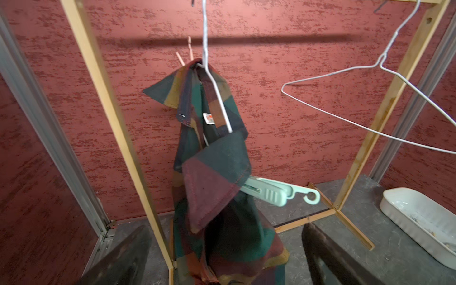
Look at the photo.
### Give the lateral move that would center the gripper on the plaid shirt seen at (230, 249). Reply in plain English.
To line the gripper up with the plaid shirt, it needs to move 0.5 centimetres right.

### depth from camera for the plaid shirt
Reply in plain English.
From the viewpoint of this photo, the plaid shirt is 18.7 centimetres away.

